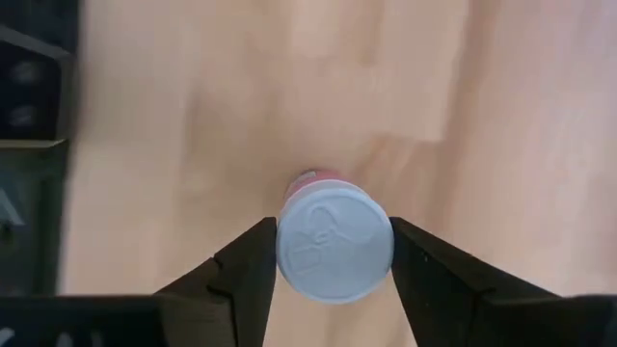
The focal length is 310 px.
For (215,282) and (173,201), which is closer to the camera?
(215,282)

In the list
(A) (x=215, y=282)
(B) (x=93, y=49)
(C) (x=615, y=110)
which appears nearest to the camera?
(A) (x=215, y=282)

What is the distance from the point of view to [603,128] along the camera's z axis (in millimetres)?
175

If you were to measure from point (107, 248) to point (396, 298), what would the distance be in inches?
6.38

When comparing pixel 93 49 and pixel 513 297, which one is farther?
pixel 93 49

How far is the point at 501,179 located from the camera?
0.175 metres

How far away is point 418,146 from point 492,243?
73 millimetres

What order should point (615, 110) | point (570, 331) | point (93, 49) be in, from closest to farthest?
point (570, 331), point (93, 49), point (615, 110)

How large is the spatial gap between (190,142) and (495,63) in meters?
0.167

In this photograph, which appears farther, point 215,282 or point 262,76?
point 262,76

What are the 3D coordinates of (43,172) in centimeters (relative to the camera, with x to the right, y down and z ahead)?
(-13.4, -0.2, 15.8)

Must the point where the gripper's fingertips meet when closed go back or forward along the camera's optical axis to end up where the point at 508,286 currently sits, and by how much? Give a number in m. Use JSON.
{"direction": "back", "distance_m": 0.048}

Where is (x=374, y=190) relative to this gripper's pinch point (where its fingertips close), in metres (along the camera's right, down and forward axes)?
(0.027, -0.011, 0.062)

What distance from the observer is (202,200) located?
0.166 m

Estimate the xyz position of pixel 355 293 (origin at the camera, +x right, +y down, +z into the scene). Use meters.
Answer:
(0.015, 0.035, 0.093)

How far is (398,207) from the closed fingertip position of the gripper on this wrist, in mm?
76

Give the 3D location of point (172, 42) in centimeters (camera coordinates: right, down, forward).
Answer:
(-6.7, -6.7, 15.5)

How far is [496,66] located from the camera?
6.57 inches

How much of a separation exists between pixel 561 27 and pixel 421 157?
0.102 m

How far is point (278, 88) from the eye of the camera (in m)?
0.161

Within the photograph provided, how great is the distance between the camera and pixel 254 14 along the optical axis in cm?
15.6

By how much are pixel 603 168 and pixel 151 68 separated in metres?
0.254

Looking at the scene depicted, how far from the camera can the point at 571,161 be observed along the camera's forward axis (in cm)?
17.7

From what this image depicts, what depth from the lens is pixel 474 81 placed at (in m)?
0.167

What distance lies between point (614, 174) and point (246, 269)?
0.728 feet

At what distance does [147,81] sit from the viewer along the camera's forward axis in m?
0.157

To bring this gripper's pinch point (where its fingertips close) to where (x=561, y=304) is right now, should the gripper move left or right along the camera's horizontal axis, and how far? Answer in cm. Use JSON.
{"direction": "right", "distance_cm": 2.4}
